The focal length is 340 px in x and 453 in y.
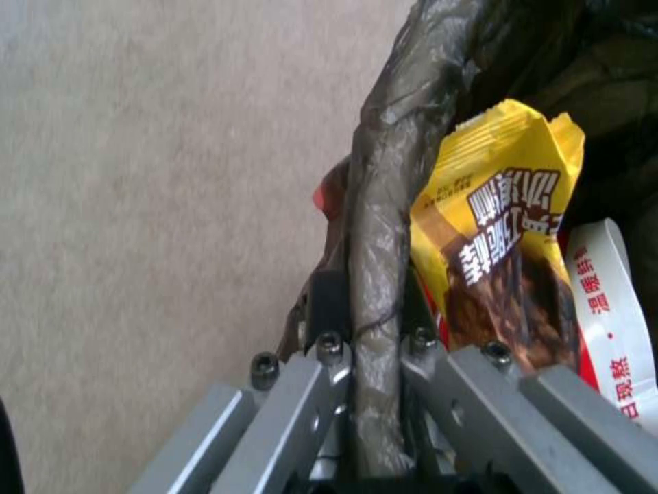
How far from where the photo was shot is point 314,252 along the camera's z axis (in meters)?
0.522

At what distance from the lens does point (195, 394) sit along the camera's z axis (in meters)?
0.401
